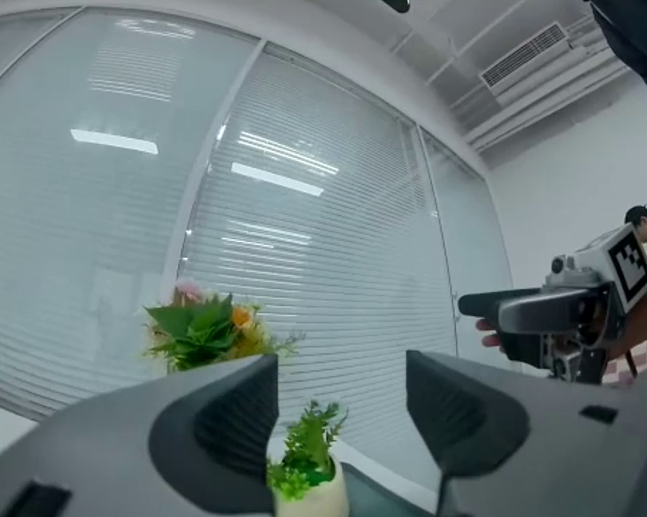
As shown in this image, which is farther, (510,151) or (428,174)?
(510,151)

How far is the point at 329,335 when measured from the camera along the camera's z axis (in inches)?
23.23

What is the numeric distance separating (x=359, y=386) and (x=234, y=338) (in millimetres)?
458

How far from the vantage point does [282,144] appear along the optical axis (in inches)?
26.91

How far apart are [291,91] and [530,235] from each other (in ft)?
6.929

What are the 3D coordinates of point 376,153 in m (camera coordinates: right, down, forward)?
(0.248, -0.506, 0.937)

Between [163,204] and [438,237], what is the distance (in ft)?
3.635

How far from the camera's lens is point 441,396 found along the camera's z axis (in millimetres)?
63

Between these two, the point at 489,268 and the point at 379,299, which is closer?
the point at 379,299

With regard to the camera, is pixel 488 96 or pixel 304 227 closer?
pixel 304 227

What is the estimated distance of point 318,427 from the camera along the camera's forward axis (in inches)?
9.74

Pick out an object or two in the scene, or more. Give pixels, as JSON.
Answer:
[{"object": "green plant", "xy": [308, 482]}]

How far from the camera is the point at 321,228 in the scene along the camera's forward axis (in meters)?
0.670

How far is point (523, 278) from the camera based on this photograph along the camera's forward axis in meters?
1.393

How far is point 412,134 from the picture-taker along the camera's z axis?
3.959 ft

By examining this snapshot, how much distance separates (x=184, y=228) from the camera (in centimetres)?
46.7

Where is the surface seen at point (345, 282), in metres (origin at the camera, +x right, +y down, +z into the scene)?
(0.068, 0.076, 0.659)

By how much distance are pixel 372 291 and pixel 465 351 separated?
64.3 centimetres
